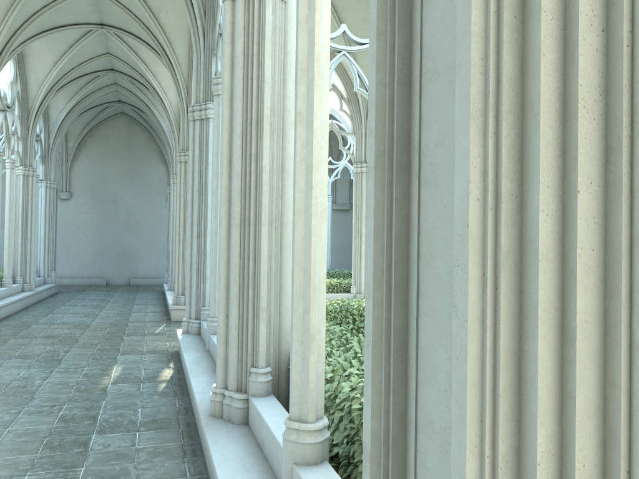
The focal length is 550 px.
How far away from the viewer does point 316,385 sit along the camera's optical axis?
3.05m

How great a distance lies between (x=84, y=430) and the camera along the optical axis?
522cm

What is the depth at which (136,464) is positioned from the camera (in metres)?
4.42

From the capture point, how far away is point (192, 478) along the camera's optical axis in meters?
4.17

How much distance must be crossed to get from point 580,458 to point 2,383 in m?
7.64

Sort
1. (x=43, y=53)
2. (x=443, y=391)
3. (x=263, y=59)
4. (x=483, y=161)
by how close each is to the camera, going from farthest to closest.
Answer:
1. (x=43, y=53)
2. (x=263, y=59)
3. (x=443, y=391)
4. (x=483, y=161)

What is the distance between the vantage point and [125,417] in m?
5.64

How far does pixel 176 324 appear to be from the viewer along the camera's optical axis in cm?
1259

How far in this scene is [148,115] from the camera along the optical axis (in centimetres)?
2138

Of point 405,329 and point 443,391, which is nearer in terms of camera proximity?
point 443,391

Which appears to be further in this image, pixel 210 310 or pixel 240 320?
pixel 210 310

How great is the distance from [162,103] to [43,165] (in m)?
5.36

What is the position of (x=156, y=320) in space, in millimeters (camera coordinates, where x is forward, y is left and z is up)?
(13063, 3837, -1922)

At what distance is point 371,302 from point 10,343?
10.2 m

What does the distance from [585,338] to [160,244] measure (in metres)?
25.8

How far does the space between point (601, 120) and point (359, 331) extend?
804cm

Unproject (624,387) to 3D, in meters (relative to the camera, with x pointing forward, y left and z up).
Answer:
(0.81, -0.45, -0.22)

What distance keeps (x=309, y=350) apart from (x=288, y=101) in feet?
7.96

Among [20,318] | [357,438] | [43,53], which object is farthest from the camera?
[43,53]

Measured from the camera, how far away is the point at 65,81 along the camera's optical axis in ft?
57.4

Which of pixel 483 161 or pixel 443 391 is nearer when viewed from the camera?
pixel 483 161

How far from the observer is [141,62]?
1636 cm

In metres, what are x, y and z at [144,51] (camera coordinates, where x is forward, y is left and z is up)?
(16.17, 5.11, 5.50)
